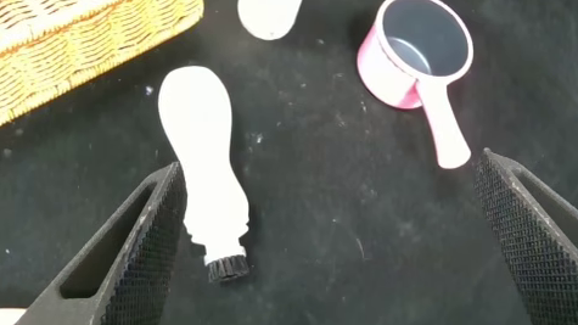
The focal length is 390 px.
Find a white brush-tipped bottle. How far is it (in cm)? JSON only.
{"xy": [194, 101], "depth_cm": 27.0}
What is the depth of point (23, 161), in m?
0.259
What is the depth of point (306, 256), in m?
0.284
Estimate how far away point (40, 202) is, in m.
0.253
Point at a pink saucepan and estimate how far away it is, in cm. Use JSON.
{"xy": [416, 55], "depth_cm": 36.3}
